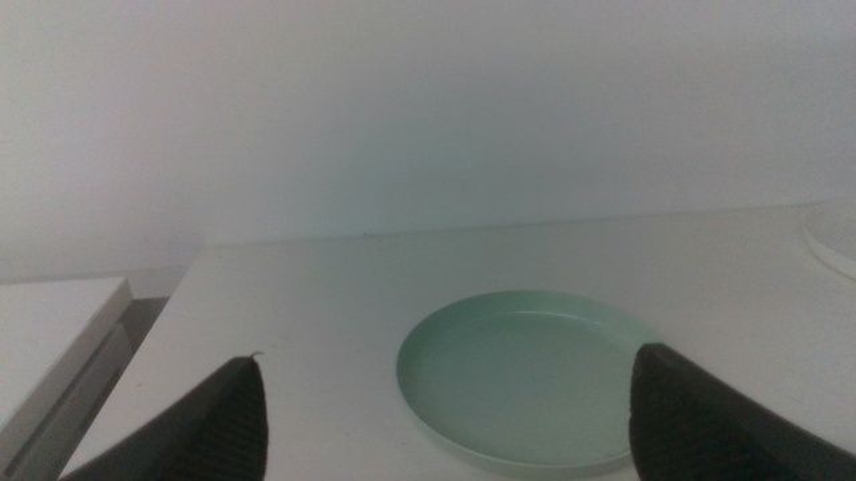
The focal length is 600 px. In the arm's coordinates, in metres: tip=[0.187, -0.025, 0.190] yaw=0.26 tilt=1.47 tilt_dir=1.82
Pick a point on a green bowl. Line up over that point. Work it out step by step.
Green bowl: pixel (527, 381)
Going straight down, the gripper lands: below the picture
Gap right in the picture ~ 0.063 m
Gap up in the picture ~ 0.233 m
Picture right, in the arm's axes = (cos(yaw), sin(yaw)) = (cos(0.26), sin(0.26)) = (0.966, 0.257)
Picture up, in the arm's axes = (-sin(yaw), cos(yaw)) = (-0.257, 0.966)
Move = gap right * picture right + gap up * picture up = 0.063 * (0.966, 0.257) + 0.233 * (-0.257, 0.966) = (0.001, 0.241) m
New position = tip + move = (0.187, -0.025) + (0.001, 0.241) = (0.188, 0.216) m
Length of the move = sqrt(0.001**2 + 0.241**2) = 0.241 m
Lined up before moving (within 0.02 m)? 0.241 >= 0.02, so no
